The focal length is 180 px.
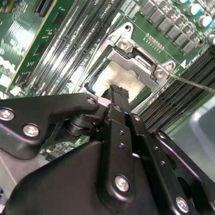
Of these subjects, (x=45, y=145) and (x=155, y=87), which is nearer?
(x=45, y=145)

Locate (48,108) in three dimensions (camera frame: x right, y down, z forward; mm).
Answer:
(-28, 0, 85)

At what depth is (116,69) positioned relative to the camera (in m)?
0.167

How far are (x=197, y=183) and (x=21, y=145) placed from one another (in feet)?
0.281

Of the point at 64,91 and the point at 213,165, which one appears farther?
the point at 64,91

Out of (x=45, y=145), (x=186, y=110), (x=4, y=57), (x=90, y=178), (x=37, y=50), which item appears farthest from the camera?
(x=186, y=110)

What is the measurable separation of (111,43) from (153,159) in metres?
0.115

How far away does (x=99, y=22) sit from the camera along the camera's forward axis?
0.152m

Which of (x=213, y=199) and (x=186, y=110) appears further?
(x=186, y=110)

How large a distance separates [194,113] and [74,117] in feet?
0.506

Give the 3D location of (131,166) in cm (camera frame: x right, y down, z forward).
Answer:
(1.0, 2.4, 7.3)

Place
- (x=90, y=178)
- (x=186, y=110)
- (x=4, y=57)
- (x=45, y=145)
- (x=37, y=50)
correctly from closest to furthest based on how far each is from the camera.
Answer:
(x=90, y=178)
(x=45, y=145)
(x=37, y=50)
(x=4, y=57)
(x=186, y=110)

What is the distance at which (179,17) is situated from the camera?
152 mm

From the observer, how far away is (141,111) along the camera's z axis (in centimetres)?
20.1

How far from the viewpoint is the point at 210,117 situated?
0.189m

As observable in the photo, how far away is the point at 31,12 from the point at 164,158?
0.153 meters

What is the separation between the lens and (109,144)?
7.9 cm

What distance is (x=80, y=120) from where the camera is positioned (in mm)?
105

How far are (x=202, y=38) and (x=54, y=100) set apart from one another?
0.147 m

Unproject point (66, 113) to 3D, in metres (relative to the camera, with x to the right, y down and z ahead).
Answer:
(-0.022, 0.003, 0.093)

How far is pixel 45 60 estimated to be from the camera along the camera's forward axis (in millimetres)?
167

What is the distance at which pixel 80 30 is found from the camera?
0.509 feet

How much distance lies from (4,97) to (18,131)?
0.152m
